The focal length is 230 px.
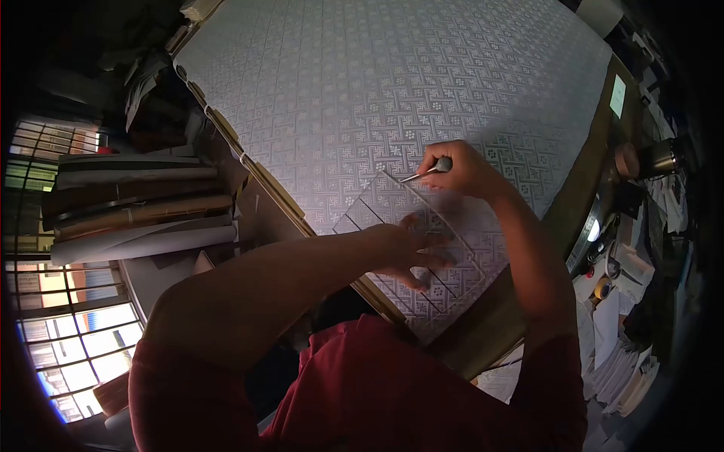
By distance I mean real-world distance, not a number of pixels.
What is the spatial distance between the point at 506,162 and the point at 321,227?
0.375 meters

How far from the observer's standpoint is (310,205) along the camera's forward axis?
445 millimetres

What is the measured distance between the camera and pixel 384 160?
1.359 feet

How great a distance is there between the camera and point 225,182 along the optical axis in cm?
163.9

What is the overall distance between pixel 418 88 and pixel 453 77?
85 millimetres

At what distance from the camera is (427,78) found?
39.3cm

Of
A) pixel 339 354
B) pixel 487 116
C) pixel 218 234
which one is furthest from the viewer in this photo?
pixel 218 234

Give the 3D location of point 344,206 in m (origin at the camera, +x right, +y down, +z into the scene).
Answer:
(-0.026, -0.026, 0.429)

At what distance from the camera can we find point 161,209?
104.1 cm

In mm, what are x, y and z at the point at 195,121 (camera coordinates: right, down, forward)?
(-1677, -1020, 1783)

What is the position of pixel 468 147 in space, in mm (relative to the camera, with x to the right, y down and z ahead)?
(154, -102, 288)

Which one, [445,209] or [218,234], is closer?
[445,209]

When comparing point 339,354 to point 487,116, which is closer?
point 339,354

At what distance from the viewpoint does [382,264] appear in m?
0.303

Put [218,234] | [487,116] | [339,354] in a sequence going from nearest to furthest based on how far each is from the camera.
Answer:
[339,354] → [487,116] → [218,234]

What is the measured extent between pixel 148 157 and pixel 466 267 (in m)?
2.303

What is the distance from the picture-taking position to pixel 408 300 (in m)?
0.396

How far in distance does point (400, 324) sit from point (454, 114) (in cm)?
41.4

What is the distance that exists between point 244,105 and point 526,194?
67.9cm

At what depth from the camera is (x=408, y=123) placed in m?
0.404

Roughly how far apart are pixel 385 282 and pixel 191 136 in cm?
235.6

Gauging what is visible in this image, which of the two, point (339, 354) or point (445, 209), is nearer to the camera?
point (339, 354)

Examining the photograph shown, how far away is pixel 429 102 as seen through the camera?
0.393 meters
